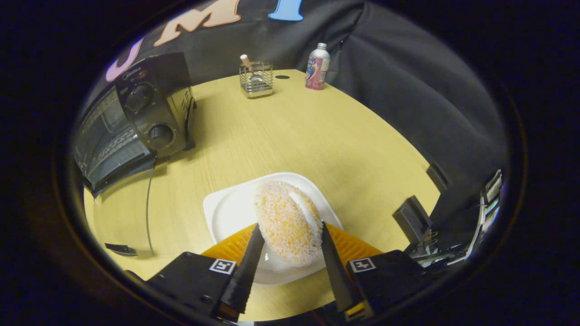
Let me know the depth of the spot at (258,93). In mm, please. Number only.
328

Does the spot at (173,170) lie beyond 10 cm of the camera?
Yep.

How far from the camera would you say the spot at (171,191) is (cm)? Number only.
16.2

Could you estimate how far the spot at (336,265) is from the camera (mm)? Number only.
69

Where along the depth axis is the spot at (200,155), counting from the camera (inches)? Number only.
8.2

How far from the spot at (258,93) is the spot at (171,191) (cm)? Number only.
32.2

